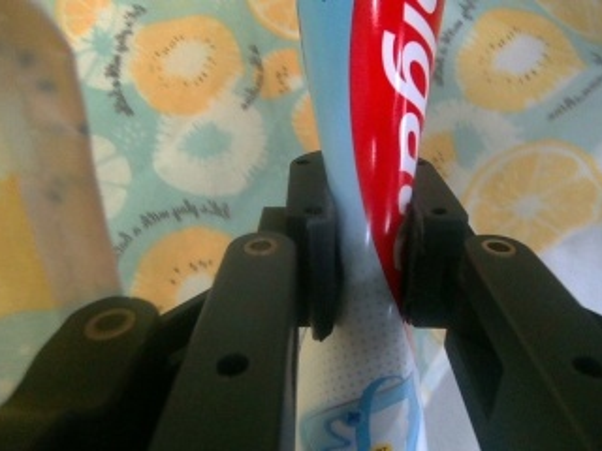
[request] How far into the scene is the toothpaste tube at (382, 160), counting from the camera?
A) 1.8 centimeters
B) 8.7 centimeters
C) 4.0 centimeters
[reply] B) 8.7 centimeters
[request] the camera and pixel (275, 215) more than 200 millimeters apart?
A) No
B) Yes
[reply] A) No
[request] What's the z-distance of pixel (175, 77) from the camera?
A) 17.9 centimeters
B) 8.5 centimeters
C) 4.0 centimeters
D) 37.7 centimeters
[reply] A) 17.9 centimeters
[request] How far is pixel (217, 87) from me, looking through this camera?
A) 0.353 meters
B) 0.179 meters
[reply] B) 0.179 meters
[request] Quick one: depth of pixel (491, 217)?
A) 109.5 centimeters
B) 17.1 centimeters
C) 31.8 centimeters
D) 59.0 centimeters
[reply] B) 17.1 centimeters
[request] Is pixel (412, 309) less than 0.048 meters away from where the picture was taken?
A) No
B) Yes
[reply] A) No
